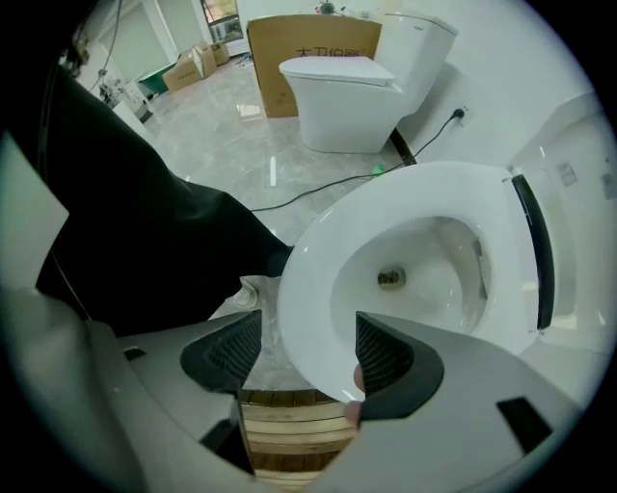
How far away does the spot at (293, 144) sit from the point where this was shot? About 732mm
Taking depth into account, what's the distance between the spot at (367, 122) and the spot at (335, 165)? About 257mm
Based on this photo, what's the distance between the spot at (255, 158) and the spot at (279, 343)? About 898mm
